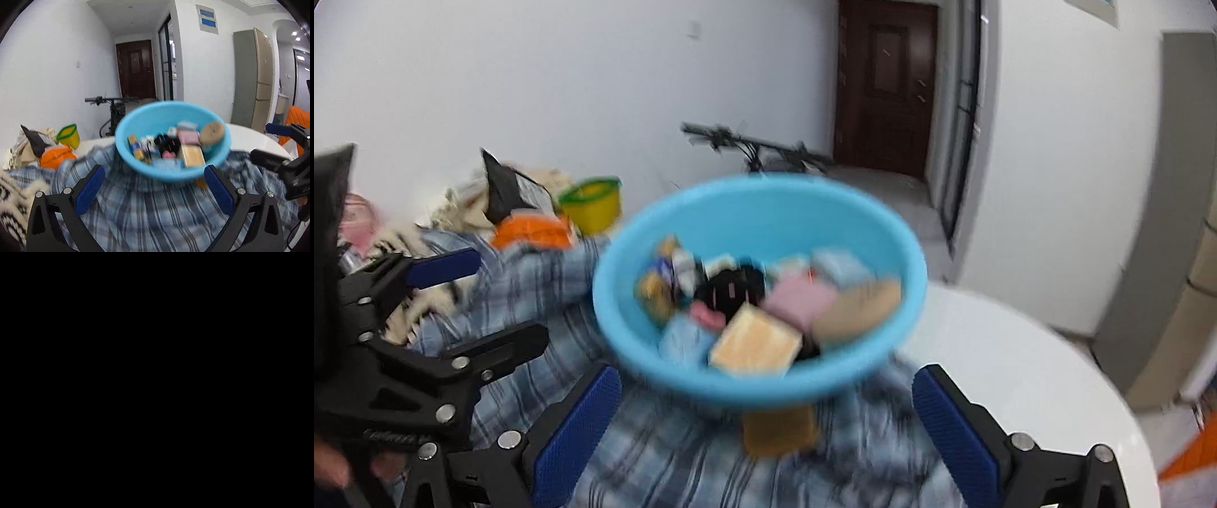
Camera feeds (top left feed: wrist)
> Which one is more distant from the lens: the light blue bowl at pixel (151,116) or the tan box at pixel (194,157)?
the light blue bowl
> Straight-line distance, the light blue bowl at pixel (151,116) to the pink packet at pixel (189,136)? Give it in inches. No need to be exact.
roughly 6 inches
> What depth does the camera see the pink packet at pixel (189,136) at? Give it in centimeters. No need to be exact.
roughly 32 centimeters
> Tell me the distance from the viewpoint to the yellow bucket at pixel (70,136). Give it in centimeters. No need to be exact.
roughly 42 centimeters
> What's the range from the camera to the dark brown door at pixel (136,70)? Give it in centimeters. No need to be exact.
roughly 367 centimeters
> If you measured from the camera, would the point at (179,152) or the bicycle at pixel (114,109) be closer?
the point at (179,152)
